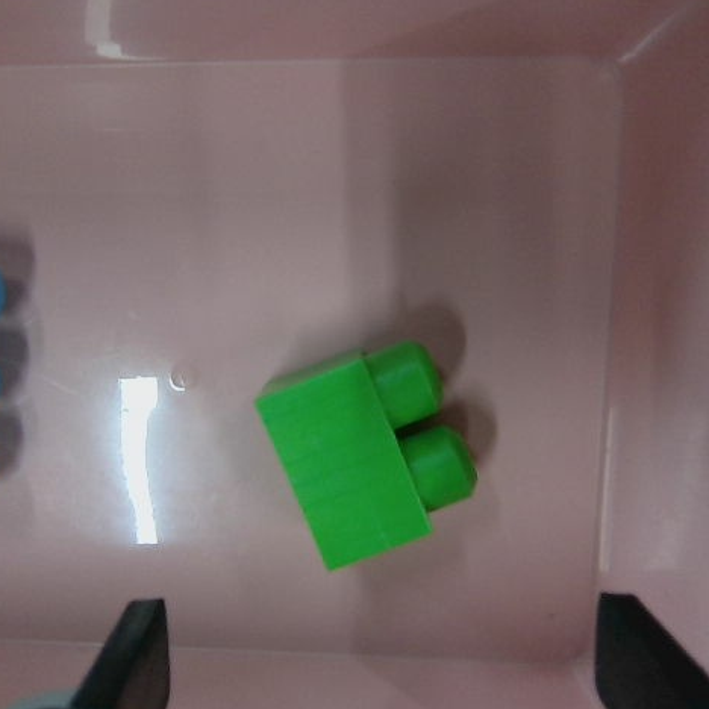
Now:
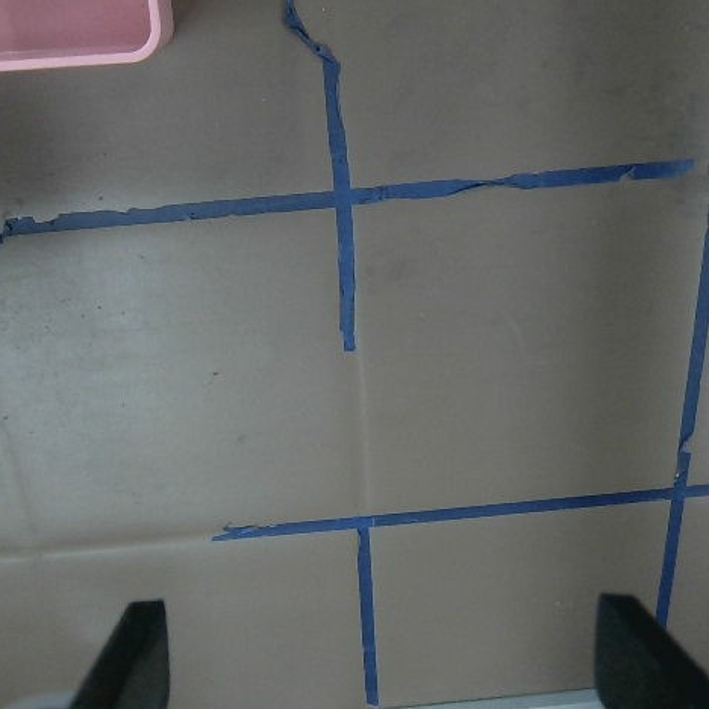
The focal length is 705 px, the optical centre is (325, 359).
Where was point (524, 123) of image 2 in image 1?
out of view
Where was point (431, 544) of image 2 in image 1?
out of view
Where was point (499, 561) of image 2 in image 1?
out of view
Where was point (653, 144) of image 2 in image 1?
out of view
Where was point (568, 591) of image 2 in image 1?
out of view
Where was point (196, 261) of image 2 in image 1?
out of view
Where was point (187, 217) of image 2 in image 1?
out of view
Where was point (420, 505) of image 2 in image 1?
out of view
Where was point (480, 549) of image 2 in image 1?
out of view
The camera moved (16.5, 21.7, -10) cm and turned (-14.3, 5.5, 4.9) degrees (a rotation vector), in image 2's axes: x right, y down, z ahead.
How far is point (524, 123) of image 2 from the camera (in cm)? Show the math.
Match in image 1: out of view, so can't triangulate
Depth by eye ≈ 42.4 cm
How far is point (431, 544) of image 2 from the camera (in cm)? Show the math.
Match in image 1: out of view, so can't triangulate
Depth by eye ≈ 53.7 cm
